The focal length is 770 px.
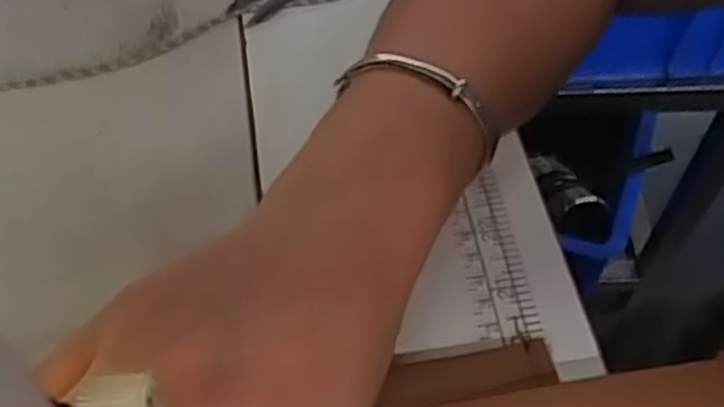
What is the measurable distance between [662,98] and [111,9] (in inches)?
21.61

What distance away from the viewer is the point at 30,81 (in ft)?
1.152

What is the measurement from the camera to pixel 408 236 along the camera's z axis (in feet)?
0.781

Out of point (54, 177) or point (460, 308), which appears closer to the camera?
point (460, 308)

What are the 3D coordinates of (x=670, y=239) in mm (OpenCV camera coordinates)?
(356, 42, 916)

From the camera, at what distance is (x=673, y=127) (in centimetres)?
83.2

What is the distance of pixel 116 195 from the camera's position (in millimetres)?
315

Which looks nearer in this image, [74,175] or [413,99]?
[413,99]

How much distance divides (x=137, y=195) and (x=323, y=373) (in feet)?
0.470

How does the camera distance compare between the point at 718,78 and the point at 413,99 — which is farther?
the point at 718,78

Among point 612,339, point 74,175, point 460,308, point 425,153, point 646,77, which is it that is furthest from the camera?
point 646,77

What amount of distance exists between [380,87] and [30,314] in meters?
0.157

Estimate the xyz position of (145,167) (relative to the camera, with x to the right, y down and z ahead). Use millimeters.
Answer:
(-90, -15, 317)

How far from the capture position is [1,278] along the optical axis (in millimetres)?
294

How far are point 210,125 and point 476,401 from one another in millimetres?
154

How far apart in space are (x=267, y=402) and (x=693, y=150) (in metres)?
0.772

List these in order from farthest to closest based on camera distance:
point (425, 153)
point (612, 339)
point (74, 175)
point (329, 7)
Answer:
point (612, 339) > point (329, 7) > point (74, 175) > point (425, 153)

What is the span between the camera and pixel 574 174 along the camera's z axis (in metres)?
0.830

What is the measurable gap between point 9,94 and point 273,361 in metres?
0.217

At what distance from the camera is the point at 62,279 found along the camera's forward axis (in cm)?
29.7

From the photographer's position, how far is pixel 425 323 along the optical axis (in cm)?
28.1

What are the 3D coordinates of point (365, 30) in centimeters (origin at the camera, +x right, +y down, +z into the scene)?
(0.1, -8.6, 38.8)

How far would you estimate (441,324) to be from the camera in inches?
11.07
